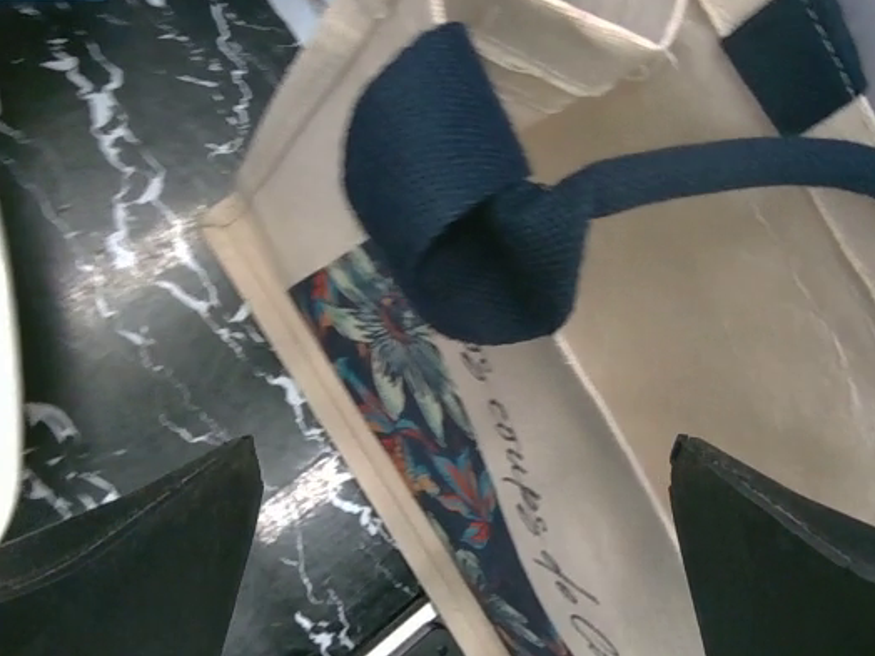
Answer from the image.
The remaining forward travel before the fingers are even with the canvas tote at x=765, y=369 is 10.3 cm.
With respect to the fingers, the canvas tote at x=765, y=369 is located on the right.
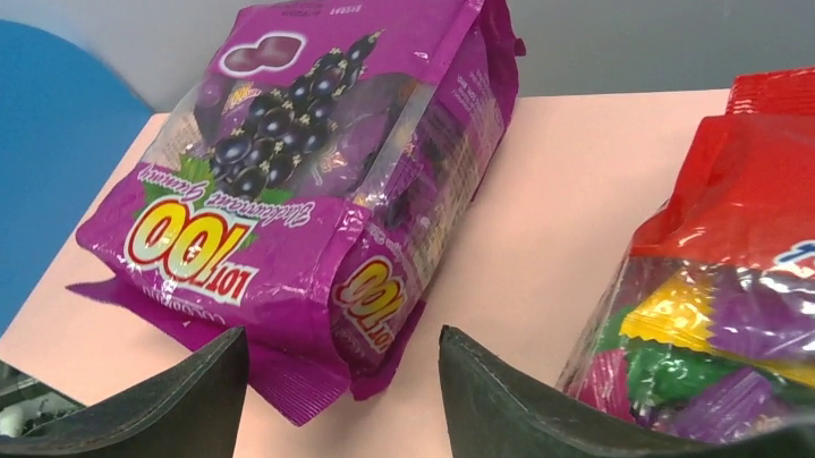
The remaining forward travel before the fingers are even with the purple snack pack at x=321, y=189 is 4.1 cm.
